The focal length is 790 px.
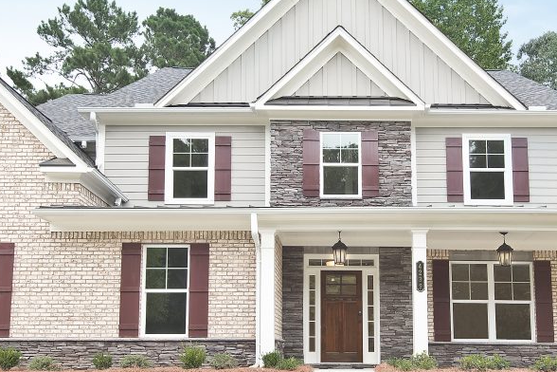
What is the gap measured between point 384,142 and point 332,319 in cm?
418

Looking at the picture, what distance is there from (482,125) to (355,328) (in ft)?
18.6

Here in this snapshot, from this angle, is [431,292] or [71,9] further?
[71,9]

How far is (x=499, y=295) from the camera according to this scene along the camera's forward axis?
18186 mm

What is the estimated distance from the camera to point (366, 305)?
1797 cm

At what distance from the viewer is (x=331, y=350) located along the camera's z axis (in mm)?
17815

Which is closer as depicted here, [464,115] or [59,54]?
[464,115]

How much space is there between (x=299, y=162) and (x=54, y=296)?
19.5 ft

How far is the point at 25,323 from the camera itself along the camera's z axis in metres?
16.4

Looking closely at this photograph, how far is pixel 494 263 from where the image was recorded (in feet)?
59.8

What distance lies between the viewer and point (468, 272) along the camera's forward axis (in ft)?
60.0

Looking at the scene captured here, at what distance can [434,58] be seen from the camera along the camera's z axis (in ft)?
62.0

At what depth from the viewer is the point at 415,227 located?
15.7 m

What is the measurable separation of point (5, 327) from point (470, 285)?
1024 centimetres

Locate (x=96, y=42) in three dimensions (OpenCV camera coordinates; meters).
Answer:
(-9.70, -7.67, 42.45)

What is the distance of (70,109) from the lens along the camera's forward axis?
22.2 m

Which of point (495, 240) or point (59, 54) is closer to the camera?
point (495, 240)

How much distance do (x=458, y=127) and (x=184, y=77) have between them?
684cm

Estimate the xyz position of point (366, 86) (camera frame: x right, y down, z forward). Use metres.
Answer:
(2.02, -2.27, 17.96)

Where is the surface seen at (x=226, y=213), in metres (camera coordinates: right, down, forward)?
(-1.02, 0.56, 15.81)

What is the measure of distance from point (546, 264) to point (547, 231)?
2.47 m
